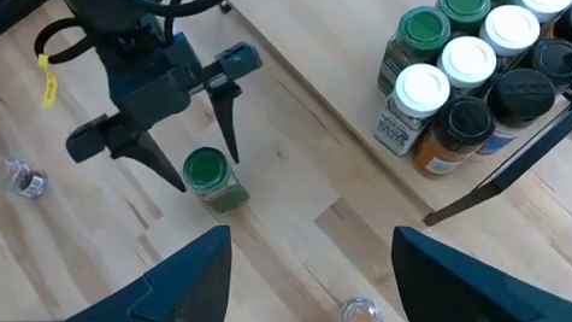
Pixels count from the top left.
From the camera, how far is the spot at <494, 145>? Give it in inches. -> It's 14.7 inches away.
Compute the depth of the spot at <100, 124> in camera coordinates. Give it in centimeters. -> 32.5 centimeters, roughly.
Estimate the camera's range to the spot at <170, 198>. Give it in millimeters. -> Estimated at 479 millimeters.
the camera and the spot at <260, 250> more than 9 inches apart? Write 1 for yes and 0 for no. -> 1
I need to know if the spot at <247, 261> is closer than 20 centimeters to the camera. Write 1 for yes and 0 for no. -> 0
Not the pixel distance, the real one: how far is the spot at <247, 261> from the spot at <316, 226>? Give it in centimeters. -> 8.9 centimeters
